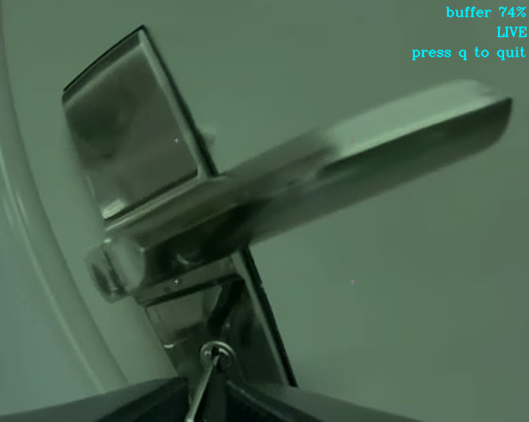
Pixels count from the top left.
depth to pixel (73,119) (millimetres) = 119
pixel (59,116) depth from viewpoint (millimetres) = 132
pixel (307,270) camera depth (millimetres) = 124
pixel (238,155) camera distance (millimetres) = 124
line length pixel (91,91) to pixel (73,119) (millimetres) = 22
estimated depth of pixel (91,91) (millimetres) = 118
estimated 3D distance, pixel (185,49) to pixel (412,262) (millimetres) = 169
